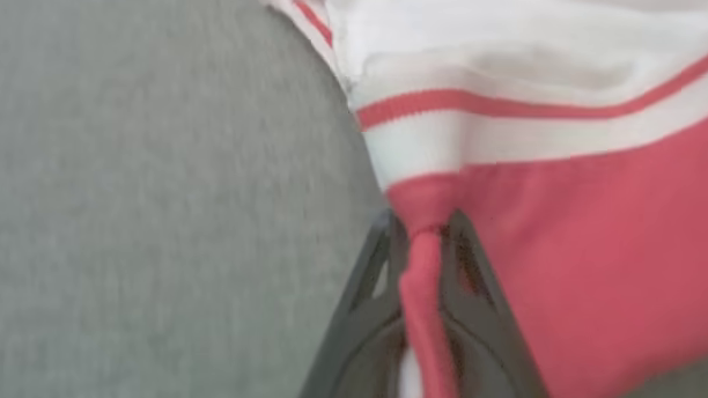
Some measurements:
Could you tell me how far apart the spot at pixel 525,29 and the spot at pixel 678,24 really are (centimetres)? 4.3 centimetres or so.
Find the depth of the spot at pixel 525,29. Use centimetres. Close to 15.8 centimetres.
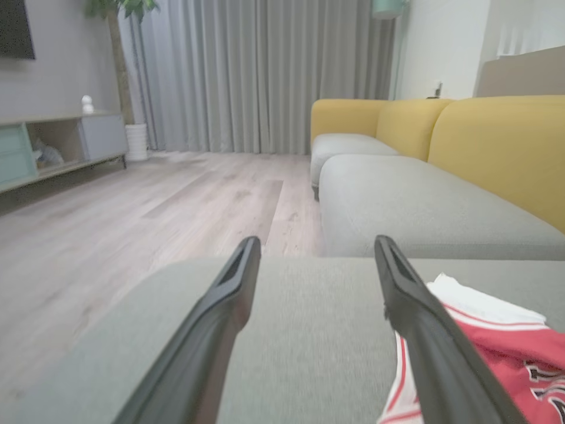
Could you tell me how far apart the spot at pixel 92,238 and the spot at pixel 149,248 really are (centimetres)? 32.4 centimetres or so.
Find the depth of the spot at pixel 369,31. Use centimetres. Close to 329.6 centimetres.
